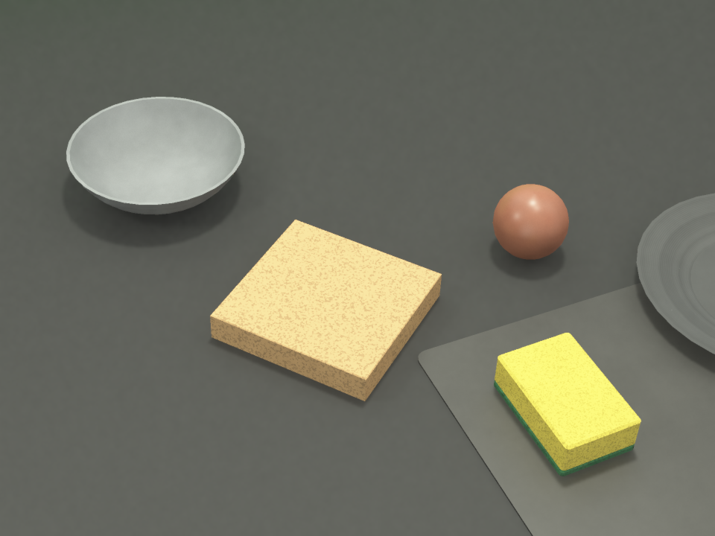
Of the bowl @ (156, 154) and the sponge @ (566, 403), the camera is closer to the sponge.
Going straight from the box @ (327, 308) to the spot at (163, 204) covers 183 mm.
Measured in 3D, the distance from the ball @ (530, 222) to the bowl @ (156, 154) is 375 mm.
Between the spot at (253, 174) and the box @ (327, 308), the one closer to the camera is the box @ (327, 308).
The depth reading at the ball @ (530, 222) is 1105 mm.
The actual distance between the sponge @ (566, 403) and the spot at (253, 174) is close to 409 mm.
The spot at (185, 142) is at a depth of 1242 mm.
